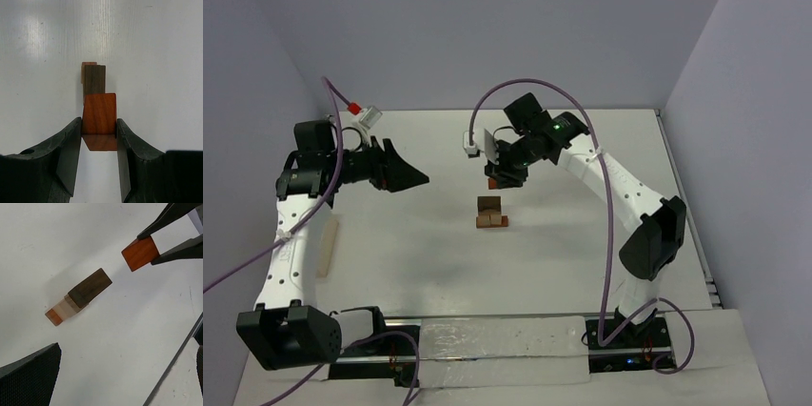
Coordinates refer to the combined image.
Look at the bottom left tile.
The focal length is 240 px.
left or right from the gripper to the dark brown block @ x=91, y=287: Left.
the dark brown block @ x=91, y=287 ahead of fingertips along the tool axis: 0.177 m.
